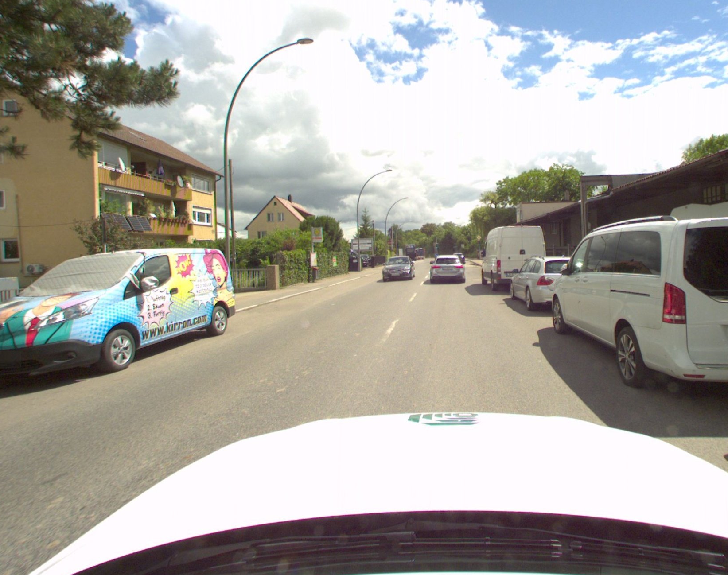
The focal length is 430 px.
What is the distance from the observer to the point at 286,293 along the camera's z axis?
19.8 meters

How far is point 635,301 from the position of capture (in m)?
4.23

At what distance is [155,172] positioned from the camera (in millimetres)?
32869

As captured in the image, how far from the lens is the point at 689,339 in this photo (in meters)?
3.63

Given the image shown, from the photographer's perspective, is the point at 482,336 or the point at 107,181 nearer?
the point at 482,336

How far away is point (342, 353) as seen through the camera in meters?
6.89

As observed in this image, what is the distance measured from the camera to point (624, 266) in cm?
483

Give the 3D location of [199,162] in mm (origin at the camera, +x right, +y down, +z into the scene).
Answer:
(-14255, -11120, 40737)

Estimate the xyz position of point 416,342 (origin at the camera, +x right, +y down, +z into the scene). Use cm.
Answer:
(95, 92, 736)

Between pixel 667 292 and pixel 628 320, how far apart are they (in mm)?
797

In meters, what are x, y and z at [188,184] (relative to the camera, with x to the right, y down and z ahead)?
(-13.51, -8.16, 36.40)

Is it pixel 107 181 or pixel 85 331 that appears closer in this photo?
pixel 85 331

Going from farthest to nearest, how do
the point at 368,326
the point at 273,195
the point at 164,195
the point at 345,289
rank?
the point at 273,195 > the point at 164,195 > the point at 345,289 > the point at 368,326

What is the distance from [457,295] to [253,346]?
8.55 m

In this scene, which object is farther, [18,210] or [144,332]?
[18,210]

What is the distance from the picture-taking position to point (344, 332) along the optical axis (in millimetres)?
8707

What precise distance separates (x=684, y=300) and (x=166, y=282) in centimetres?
789

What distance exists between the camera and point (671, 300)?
3.69 metres

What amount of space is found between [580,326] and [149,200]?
34590mm

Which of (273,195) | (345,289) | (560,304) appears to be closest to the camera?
(560,304)

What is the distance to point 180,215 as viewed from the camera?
1382 inches

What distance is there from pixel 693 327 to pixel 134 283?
770cm

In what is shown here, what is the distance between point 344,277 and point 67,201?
1661cm
